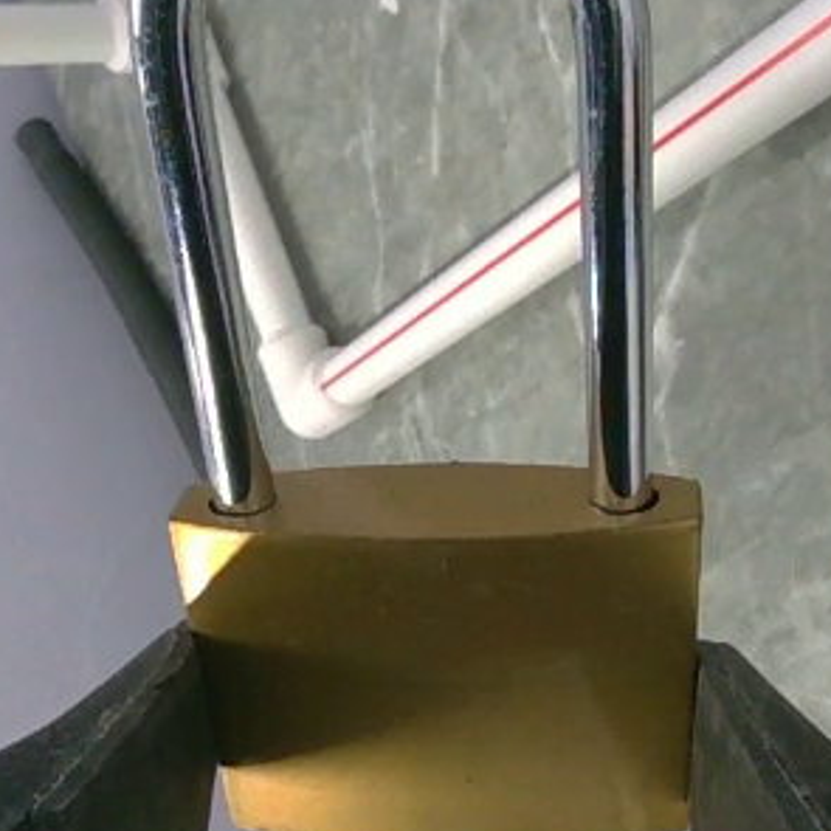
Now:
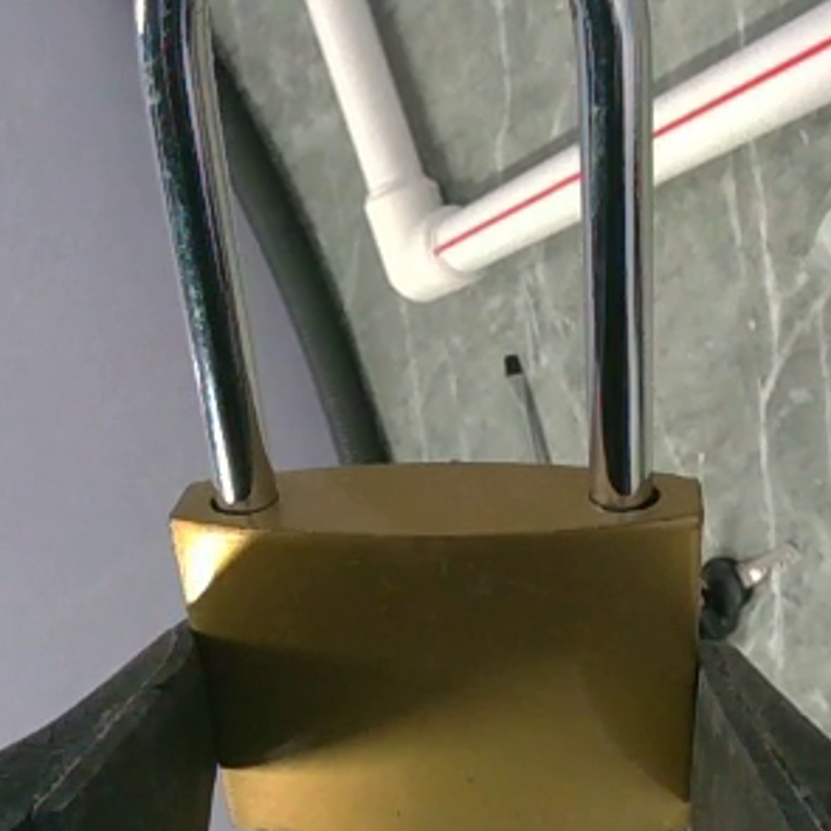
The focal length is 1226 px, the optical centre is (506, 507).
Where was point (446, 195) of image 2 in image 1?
[332, 338]
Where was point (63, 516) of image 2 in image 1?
out of view
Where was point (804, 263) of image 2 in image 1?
hidden
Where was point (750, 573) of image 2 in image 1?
hidden
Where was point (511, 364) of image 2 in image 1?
hidden
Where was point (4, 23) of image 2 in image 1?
out of view
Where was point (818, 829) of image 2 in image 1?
on the gripper
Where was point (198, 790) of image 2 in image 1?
on the gripper
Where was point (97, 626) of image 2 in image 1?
hidden
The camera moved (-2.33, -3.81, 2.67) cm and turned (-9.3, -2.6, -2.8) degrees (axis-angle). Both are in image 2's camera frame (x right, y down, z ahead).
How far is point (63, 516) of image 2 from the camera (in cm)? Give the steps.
Same point in image 1: out of view, so can't triangulate
Estimated depth ≈ 65.7 cm
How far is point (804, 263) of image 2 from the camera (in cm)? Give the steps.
Same point in image 1: hidden, so can't triangulate
Estimated depth ≈ 38.8 cm
